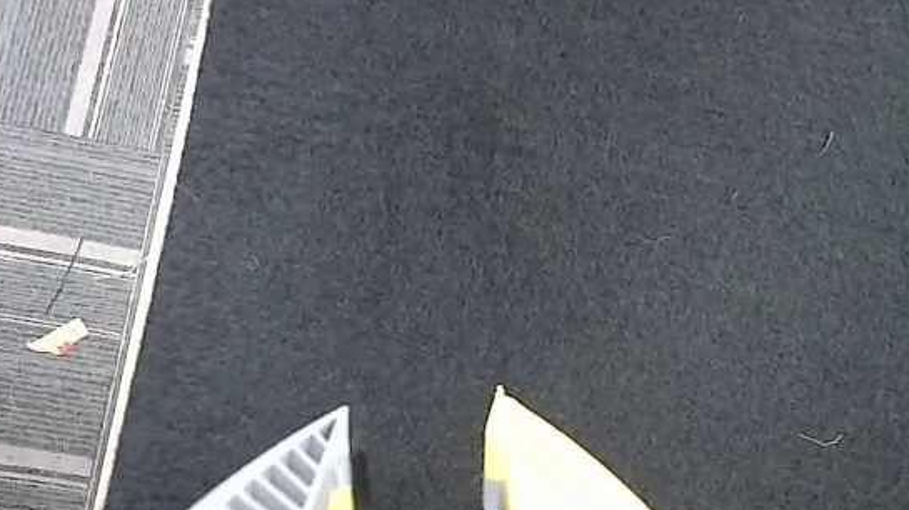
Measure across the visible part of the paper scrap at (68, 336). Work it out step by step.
Real size ≈ 6.1 cm
Opposite edges: (37, 352), (86, 327)
Size in pixels = √((86 − 37)² + (352 − 327)²) = 55 px
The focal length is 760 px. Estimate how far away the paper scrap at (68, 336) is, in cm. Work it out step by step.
Depth = focal length × real size / size in pixels = 760 × 6.1 / 55 = 84.3 cm
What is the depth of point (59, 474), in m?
0.867
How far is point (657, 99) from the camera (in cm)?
18.7
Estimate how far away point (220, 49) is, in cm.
17.7
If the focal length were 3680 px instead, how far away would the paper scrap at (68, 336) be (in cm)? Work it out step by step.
Depth = focal length × real size / size in pixels = 3680 × 6.1 / 55 = 408.1 cm
